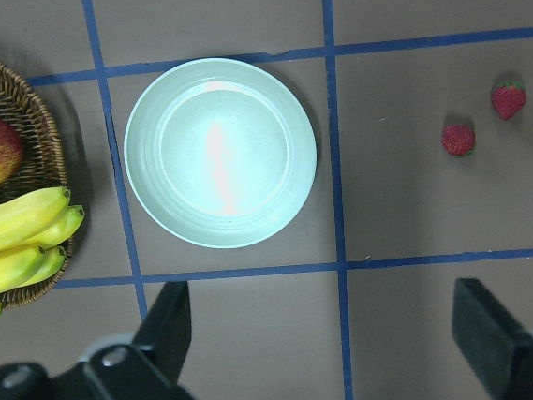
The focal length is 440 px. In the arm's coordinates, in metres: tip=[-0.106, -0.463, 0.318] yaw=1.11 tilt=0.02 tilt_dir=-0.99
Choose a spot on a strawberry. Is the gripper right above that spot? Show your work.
Strawberry: pixel (508, 96)
Spot straight below the gripper: (311, 154)
Gap right in the picture ≈ 0.190 m
Gap up in the picture ≈ 0.056 m
Picture right, in the arm's axes = (cos(yaw), sin(yaw)) = (cos(1.11), sin(1.11)) = (0.445, 0.896)
Picture up, in the arm's axes = (-sin(yaw), cos(yaw)) = (-0.896, 0.445)
Move = gap right * picture right + gap up * picture up = 0.190 * (0.445, 0.896) + 0.056 * (-0.896, 0.445) = (0.034, 0.195) m
New position = tip + move = (-0.106, -0.463) + (0.034, 0.195) = (-0.072, -0.268) m
Length of the move = sqrt(0.034^2 + 0.195^2) = 0.198 m
Lined up (within 0.02 m)? 0.198 >= 0.02, so no
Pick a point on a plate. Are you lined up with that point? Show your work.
Plate: pixel (220, 153)
Spot straight below the gripper: (311, 154)
Gap right in the picture ≈ -0.095 m
Gap up in the picture ≈ 0.001 m
Picture right, in the arm's axes = (cos(yaw), sin(yaw)) = (cos(1.11), sin(1.11)) = (0.445, 0.896)
Picture up, in the arm's axes = (-sin(yaw), cos(yaw)) = (-0.896, 0.445)
Move = gap right * picture right + gap up * picture up = -0.095 * (0.445, 0.896) + 0.001 * (-0.896, 0.445) = (-0.043, -0.085) m
New position = tip + move = (-0.106, -0.463) + (-0.043, -0.085) = (-0.149, -0.548) m
Length of the move = sqrt((-0.043)^2 + (-0.085)^2) = 0.095 m
Lined up (within 0.02 m)? 0.095 >= 0.02, so no
